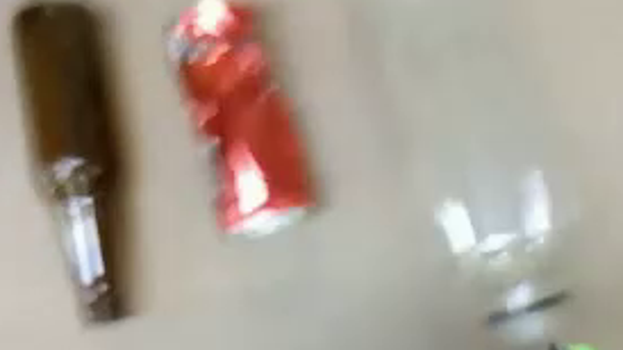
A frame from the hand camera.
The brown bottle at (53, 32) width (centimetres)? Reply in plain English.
The breadth of the brown bottle at (53, 32) is about 4.8 centimetres.

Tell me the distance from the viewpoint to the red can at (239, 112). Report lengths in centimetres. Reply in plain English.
The z-distance from the camera to the red can at (239, 112) is 42.7 centimetres.

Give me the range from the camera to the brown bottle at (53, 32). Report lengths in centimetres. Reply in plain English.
The camera is separated from the brown bottle at (53, 32) by 45.7 centimetres.

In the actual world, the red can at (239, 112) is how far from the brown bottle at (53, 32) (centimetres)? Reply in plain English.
From the red can at (239, 112) to the brown bottle at (53, 32) it is 12.4 centimetres.

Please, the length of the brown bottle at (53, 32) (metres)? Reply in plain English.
The estimated length of the brown bottle at (53, 32) is 0.185 metres.

